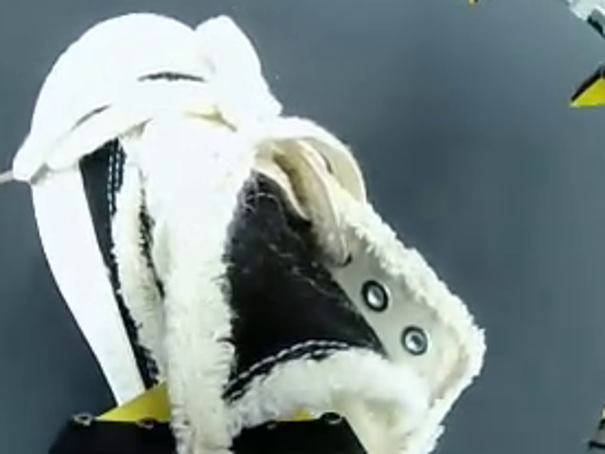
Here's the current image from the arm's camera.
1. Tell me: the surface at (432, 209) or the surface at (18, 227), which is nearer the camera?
Should be the surface at (18, 227).
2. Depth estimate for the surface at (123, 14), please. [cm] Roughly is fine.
It's 36 cm away.
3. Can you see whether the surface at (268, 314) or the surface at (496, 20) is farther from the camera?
The surface at (496, 20), I'd say.
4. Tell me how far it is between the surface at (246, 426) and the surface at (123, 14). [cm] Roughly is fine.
approx 38 cm
